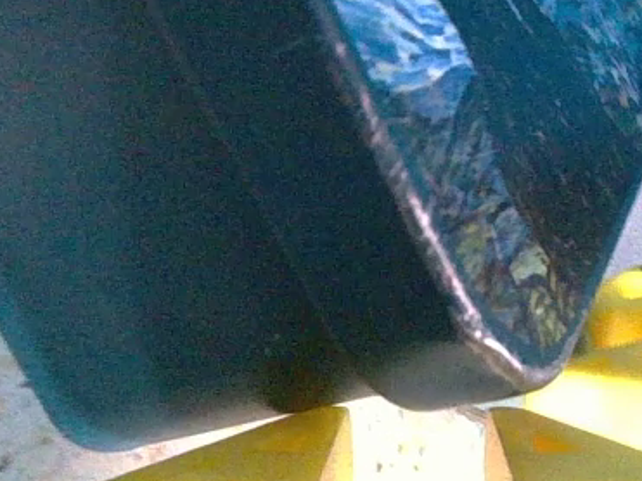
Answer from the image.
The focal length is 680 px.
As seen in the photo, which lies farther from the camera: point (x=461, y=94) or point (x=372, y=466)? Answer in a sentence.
Checking point (x=461, y=94) against point (x=372, y=466), the farther from the camera turns out to be point (x=372, y=466).

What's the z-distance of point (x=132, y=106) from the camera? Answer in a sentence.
Point (x=132, y=106) appears at a camera distance of 2.9 inches.

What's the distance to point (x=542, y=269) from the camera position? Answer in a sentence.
Measured from the camera, point (x=542, y=269) is 2.8 inches away.

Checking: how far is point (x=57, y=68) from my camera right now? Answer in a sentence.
In this image, the depth of point (x=57, y=68) is roughly 3.0 inches.

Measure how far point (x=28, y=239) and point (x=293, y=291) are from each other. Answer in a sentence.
Point (x=293, y=291) lies at a distance from point (x=28, y=239) of about 1.6 inches.

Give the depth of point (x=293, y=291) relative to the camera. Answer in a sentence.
Along the camera's viewing axis, point (x=293, y=291) is 2.9 inches out.

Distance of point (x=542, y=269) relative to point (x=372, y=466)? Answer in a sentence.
Between point (x=372, y=466) and point (x=542, y=269), the distance is 3.8 inches.

